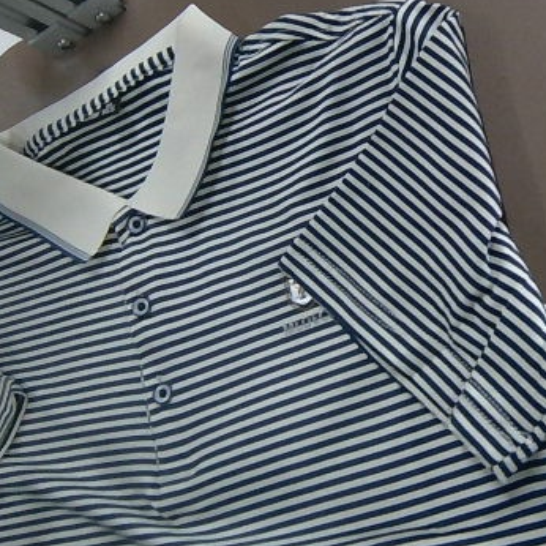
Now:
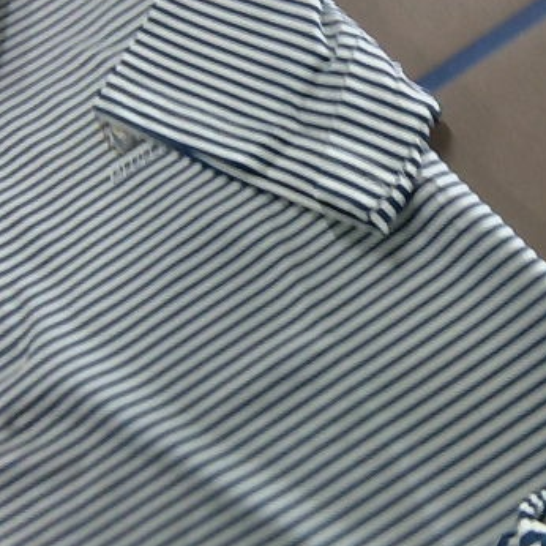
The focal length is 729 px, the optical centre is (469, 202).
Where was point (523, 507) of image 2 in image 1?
out of view
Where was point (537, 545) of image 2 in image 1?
out of view
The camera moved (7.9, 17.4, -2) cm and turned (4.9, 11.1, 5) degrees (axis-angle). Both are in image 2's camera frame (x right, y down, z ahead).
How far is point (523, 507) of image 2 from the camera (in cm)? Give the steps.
Same point in image 1: out of view, so can't triangulate
Depth ~ 17.1 cm
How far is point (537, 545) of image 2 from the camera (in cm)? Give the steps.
Same point in image 1: out of view, so can't triangulate
Depth ~ 14.9 cm
